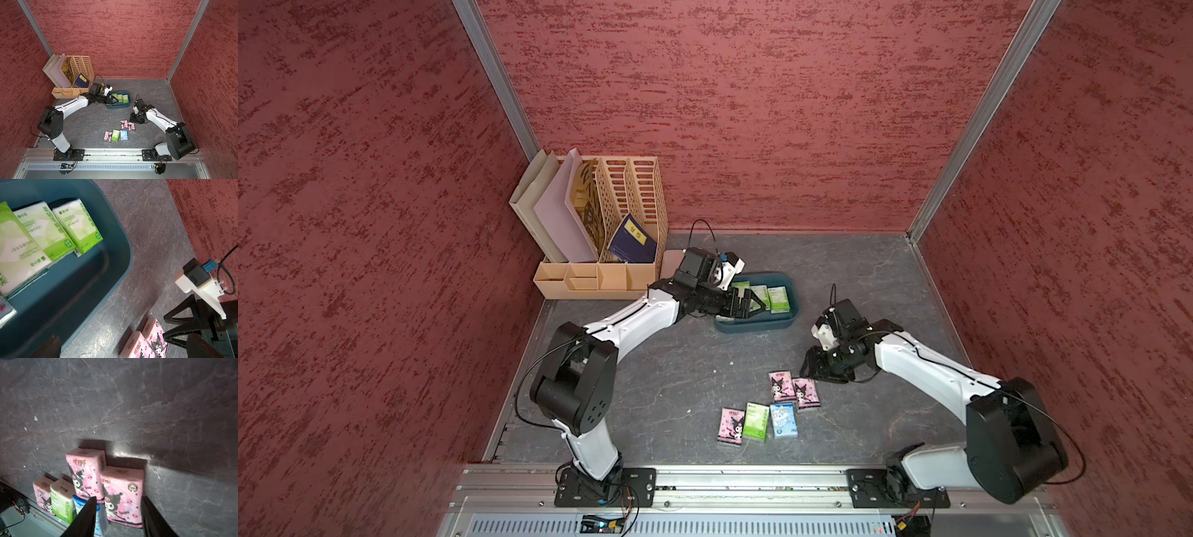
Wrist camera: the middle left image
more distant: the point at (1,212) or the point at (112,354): the point at (112,354)
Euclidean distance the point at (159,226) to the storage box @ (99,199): 26.7 cm
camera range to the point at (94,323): 23.8 cm
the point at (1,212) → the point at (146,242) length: 30.7 cm
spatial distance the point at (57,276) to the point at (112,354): 16.4 cm
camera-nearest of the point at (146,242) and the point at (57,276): the point at (57,276)
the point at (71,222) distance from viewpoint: 20.8 cm
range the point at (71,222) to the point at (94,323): 16.2 cm
